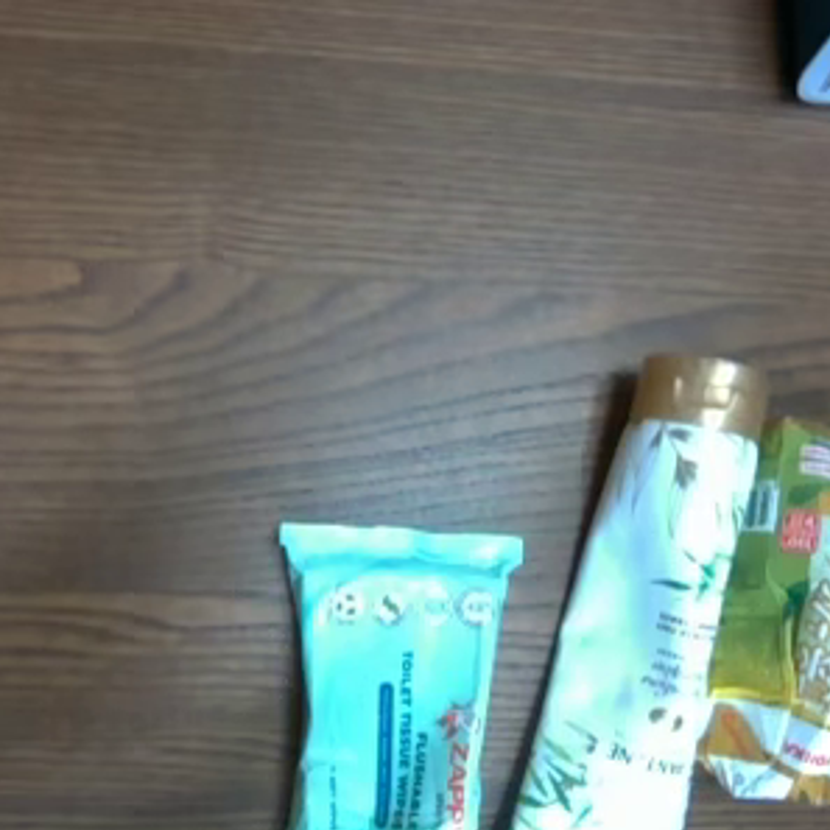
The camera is 0.342 metres above the tabletop.
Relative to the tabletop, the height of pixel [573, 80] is 0.000 metres.
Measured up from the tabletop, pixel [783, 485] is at 0.041 metres.
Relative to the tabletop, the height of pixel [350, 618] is 0.024 metres.
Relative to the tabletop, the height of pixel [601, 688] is 0.028 metres.
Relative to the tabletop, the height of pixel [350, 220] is 0.000 metres.
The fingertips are 0.245 metres off the tabletop.
